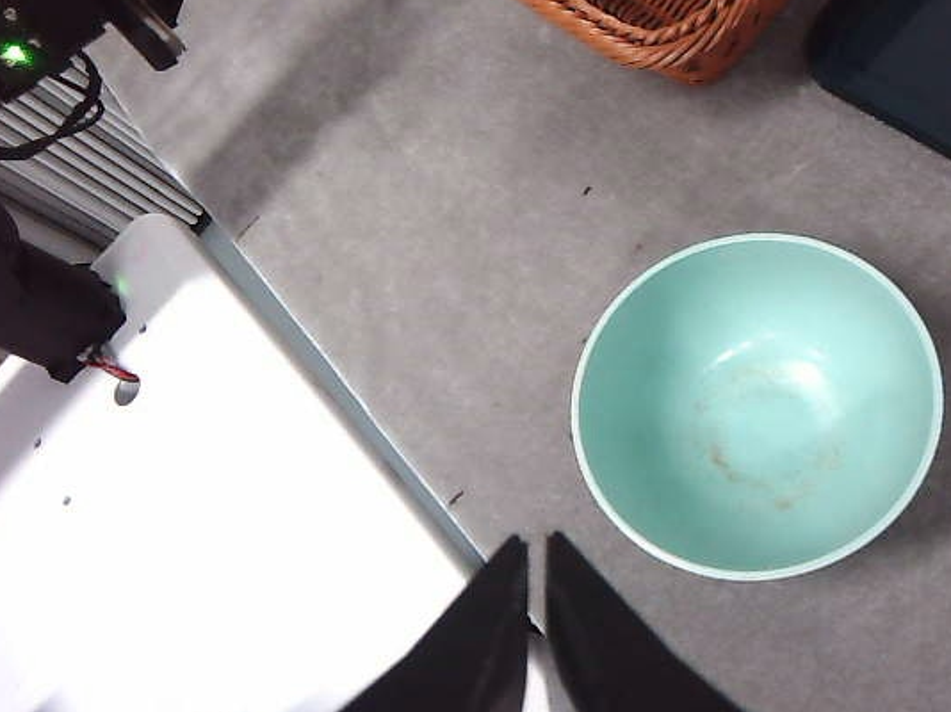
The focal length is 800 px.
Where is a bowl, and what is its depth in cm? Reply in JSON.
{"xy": [757, 404], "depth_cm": 31.9}
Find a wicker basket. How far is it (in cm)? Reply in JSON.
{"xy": [682, 24], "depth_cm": 31.7}
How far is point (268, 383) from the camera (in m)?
0.419
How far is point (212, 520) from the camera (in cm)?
40.3
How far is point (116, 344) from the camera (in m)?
0.467
